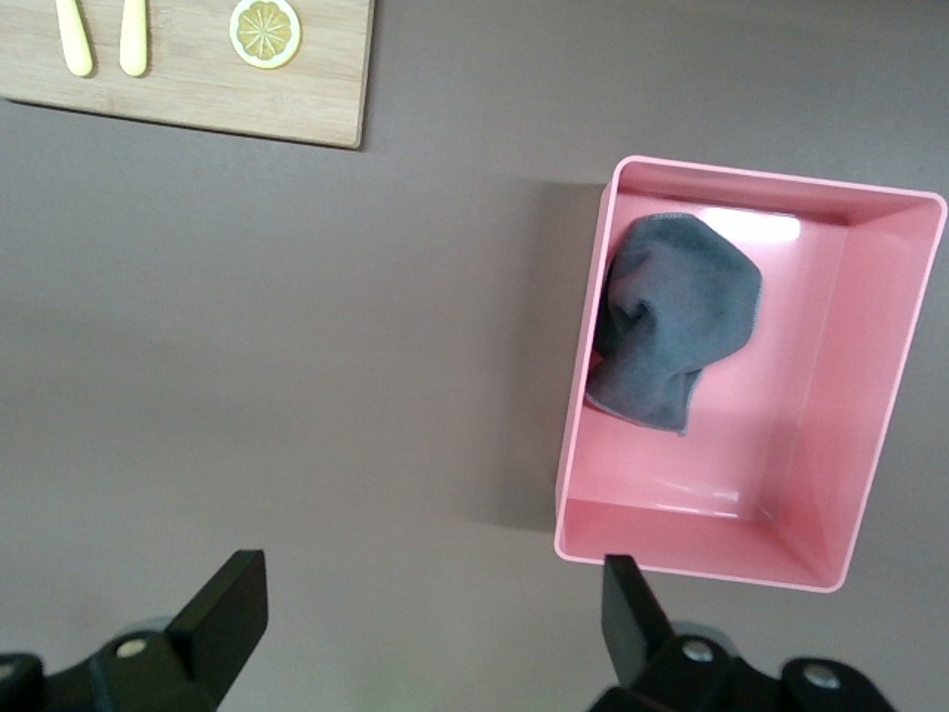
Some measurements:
> Teleop here, how wide is the pink bin so I can set the jaws?
9.7 inches
> The wooden cutting board at x=196, y=85 and the pink bin at x=752, y=497: distance?
25.1 inches
> The wooden cutting board — depth?
19.6 inches
